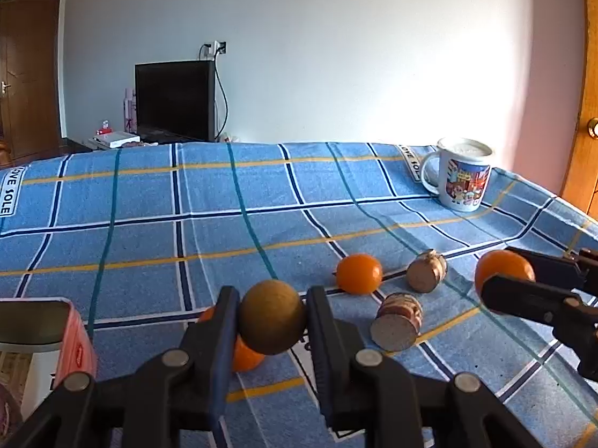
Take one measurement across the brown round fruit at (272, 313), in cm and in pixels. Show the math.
True size ≈ 2.8 cm
Endpoints: (272, 279), (272, 355)
Size in pixels = 355 − 279 = 76 px
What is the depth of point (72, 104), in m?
3.321
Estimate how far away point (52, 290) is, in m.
0.233
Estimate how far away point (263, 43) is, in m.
1.452
